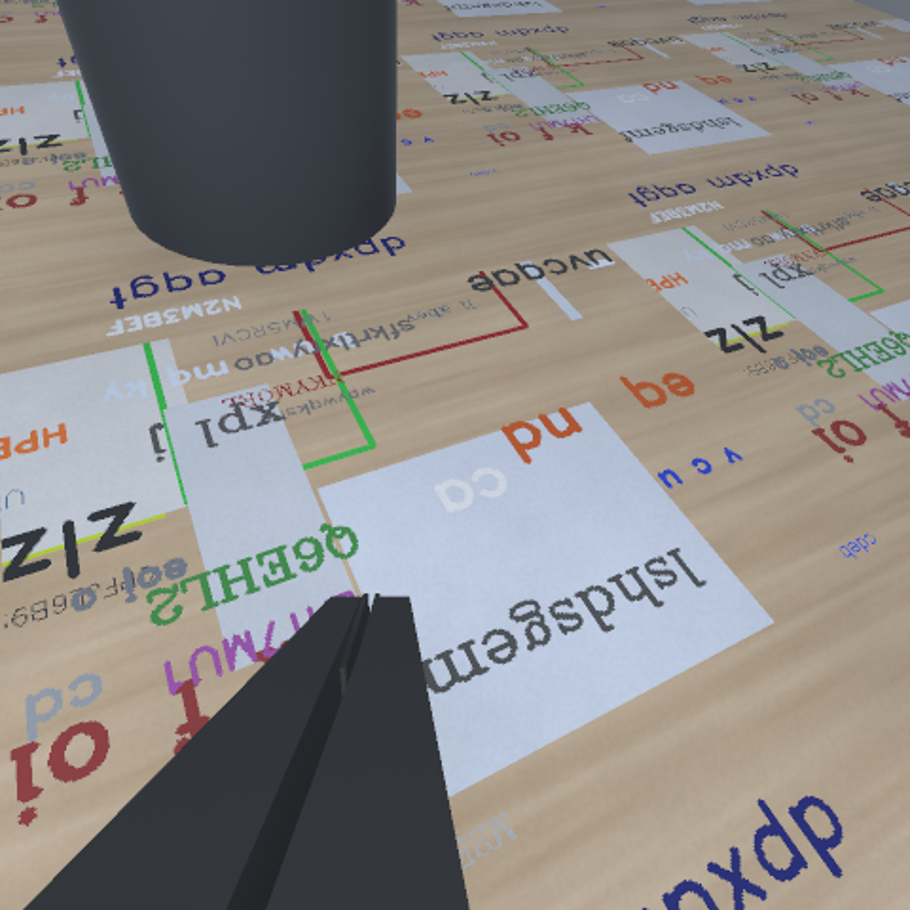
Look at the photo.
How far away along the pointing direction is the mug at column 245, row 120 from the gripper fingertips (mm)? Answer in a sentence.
Looking down the gripper's axis, the fingertips are behind the mug at column 245, row 120 by 69 mm.
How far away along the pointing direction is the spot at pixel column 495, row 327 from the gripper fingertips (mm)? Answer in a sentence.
Looking down the gripper's axis, the fingertips are behind the spot at pixel column 495, row 327 by 75 mm.
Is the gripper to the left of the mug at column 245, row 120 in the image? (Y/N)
N
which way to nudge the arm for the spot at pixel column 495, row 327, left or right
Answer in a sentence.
In this image, the spot at pixel column 495, row 327 sits on the gripper's right.
